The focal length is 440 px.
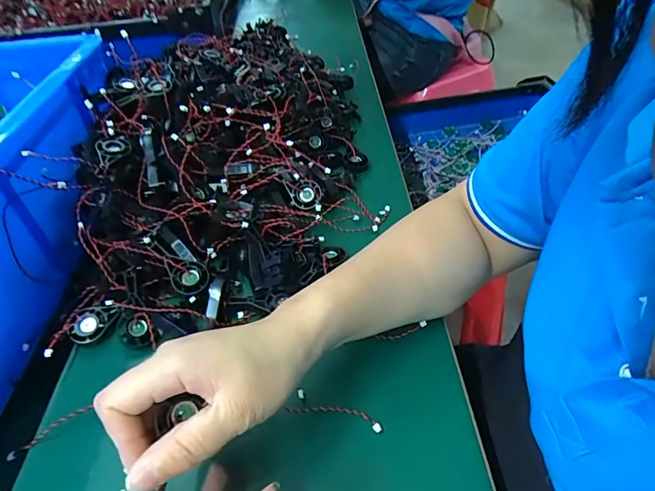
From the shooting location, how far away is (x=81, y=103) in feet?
1.451

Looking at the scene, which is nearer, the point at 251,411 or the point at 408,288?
the point at 251,411

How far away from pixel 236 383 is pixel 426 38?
1147mm

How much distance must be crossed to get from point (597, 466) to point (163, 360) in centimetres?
21.1

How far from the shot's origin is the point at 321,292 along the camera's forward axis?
274mm

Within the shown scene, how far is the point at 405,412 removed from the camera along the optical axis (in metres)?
0.313

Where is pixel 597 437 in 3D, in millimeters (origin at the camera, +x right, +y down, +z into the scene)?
(126, 90, 209)

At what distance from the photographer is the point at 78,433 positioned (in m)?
0.291

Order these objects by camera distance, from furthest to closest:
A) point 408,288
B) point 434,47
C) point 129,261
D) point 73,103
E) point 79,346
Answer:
point 434,47, point 73,103, point 129,261, point 79,346, point 408,288

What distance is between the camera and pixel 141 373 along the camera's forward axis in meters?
0.216

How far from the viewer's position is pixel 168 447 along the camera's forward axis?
0.212 metres

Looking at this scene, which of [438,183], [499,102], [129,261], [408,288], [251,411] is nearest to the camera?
[251,411]

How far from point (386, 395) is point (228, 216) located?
19.9 cm

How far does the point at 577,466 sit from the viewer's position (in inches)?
8.58

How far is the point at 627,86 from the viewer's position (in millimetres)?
219

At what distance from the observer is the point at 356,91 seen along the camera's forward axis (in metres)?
0.646

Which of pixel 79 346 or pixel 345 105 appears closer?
pixel 79 346

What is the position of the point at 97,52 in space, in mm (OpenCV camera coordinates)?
(-238, -199, 453)

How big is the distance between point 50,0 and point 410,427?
2.799 feet

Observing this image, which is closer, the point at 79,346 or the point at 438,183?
the point at 79,346

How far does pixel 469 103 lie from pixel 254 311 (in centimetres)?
84.0

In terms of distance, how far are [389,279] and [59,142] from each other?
1.074 ft

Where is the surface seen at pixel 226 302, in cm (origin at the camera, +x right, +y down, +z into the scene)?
(-8.1, 4.5, 35.4)
